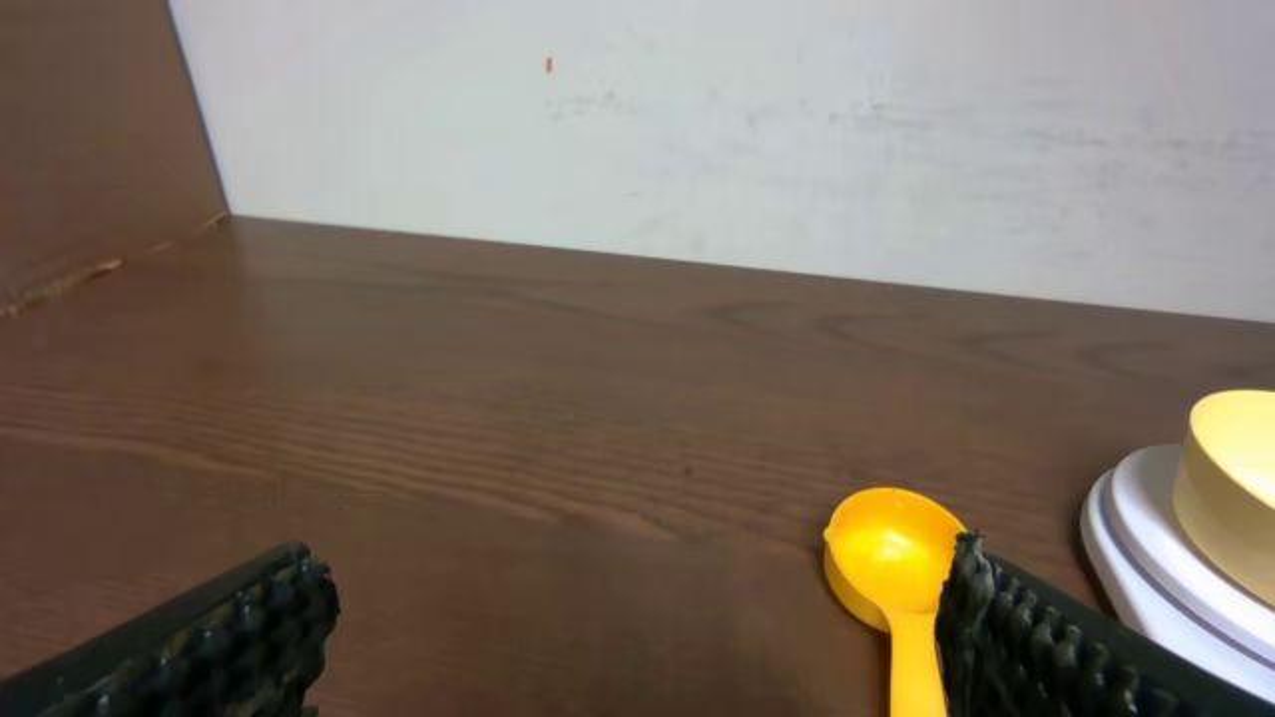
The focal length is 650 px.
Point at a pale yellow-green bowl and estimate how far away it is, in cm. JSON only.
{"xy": [1236, 484], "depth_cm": 24.5}
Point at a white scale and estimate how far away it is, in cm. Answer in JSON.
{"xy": [1126, 550], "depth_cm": 28.9}
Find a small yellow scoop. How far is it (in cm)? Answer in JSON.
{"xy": [893, 566], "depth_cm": 30.7}
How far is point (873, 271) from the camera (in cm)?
60.2
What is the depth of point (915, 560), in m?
0.311
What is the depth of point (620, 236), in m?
0.620
